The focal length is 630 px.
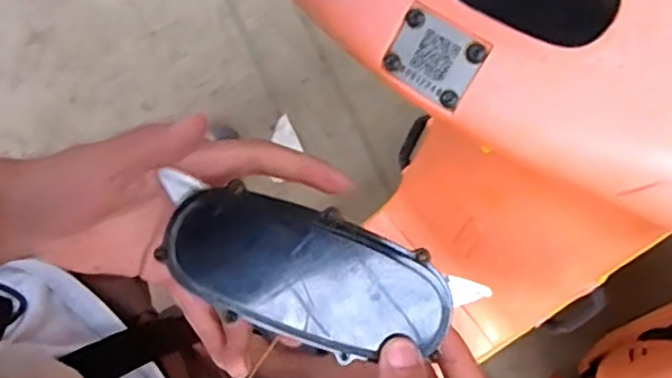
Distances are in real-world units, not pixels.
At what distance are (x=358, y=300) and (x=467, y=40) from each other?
0.429 feet

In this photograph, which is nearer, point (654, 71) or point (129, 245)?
point (654, 71)

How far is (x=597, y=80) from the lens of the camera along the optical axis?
0.896 ft

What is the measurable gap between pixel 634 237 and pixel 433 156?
317 mm

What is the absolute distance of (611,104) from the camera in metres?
0.272

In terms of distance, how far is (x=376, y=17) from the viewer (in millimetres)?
320

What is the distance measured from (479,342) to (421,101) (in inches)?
27.30

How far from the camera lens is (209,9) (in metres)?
1.374

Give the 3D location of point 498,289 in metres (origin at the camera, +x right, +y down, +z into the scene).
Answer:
(0.231, 0.144, 0.920)

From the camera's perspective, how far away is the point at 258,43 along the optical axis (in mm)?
1375

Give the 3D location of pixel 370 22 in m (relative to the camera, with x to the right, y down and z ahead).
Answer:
(0.018, -0.085, 0.322)

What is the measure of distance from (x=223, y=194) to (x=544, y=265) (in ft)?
2.069

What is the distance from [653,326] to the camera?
103.3 centimetres

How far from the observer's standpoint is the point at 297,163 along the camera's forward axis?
297mm

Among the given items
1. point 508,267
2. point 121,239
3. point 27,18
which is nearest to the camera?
point 121,239

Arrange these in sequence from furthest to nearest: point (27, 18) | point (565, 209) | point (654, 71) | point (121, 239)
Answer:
1. point (27, 18)
2. point (565, 209)
3. point (121, 239)
4. point (654, 71)

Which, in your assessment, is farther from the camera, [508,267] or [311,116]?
[311,116]

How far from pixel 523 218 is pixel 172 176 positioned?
1.920ft

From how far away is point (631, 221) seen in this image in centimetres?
66.5

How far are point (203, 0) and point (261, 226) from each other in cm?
120.3

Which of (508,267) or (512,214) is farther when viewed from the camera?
(508,267)

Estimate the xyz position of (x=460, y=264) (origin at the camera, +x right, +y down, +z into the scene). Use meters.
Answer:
(0.185, 0.112, 0.959)

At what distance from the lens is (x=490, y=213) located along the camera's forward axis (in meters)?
0.831
